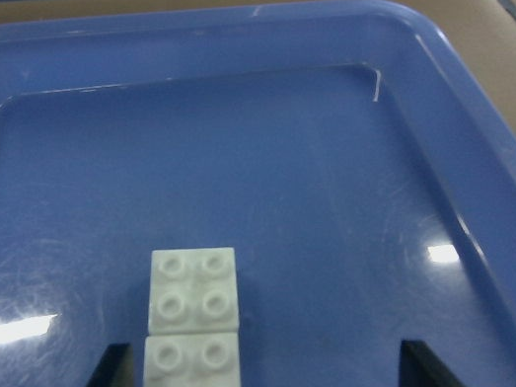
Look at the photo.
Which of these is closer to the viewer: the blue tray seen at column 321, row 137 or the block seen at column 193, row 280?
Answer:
block
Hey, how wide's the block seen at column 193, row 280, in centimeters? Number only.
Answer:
3.2
